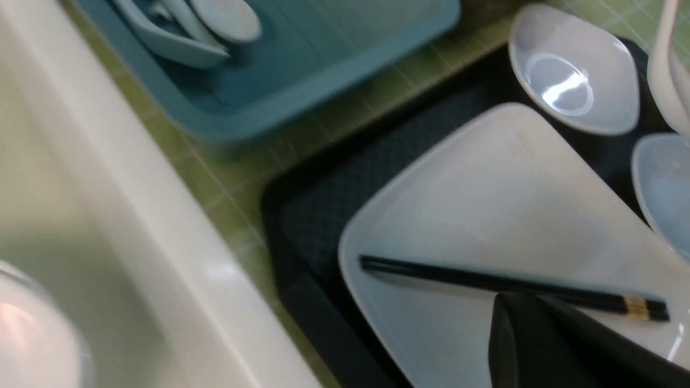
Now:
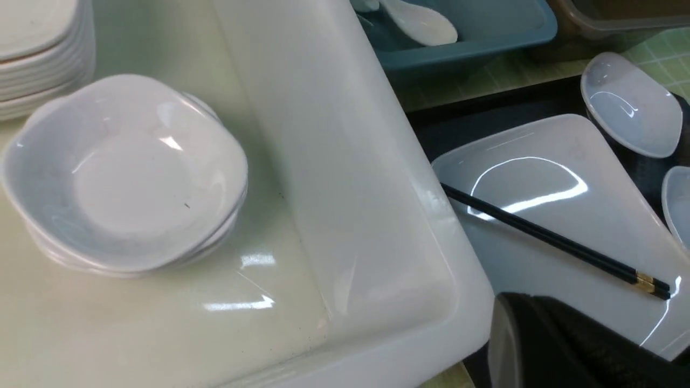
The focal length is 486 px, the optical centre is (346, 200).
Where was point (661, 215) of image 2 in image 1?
[637, 210]
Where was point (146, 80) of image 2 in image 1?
out of view
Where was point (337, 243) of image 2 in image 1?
out of view
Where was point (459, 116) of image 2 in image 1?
[370, 149]
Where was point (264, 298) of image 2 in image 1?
out of view
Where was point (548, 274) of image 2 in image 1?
hidden
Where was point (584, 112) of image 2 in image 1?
[520, 94]
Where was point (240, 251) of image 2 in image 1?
out of view
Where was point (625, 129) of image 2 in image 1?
[571, 103]
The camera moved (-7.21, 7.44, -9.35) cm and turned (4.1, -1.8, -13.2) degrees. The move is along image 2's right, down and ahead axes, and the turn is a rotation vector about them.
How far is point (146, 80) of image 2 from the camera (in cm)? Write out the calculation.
Match in image 1: out of view, so can't triangulate
Estimated depth ≈ 31.6 cm
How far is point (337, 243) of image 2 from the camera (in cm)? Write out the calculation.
Match in image 1: out of view, so can't triangulate
Estimated depth ≈ 32.0 cm
